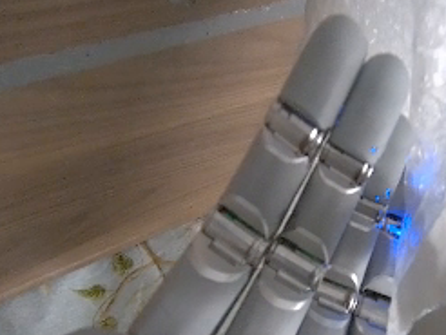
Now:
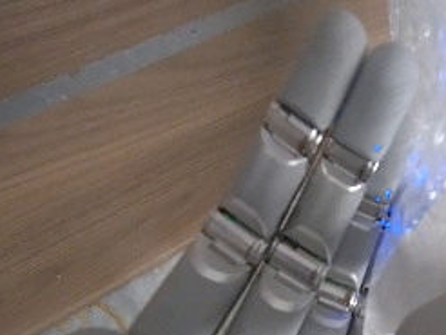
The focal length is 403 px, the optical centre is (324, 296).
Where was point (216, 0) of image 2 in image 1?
[116, 26]
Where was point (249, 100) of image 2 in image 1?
[157, 127]
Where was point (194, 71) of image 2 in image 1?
[89, 94]
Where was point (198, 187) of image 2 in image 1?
[96, 208]
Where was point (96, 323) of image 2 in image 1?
out of view
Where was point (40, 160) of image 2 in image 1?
out of view
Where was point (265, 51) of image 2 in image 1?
[177, 81]
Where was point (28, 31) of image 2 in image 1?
out of view
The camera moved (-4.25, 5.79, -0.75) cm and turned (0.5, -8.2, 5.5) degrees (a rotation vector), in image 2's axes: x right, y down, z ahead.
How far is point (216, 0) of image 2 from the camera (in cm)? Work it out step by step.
In image 1: (116, 26)
Lens distortion: small, but non-square pixels can throw off triangulation
Depth: about 35.8 cm
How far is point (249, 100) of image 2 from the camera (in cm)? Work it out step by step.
In image 1: (157, 127)
Lens distortion: small, but non-square pixels can throw off triangulation
Depth: about 45.7 cm
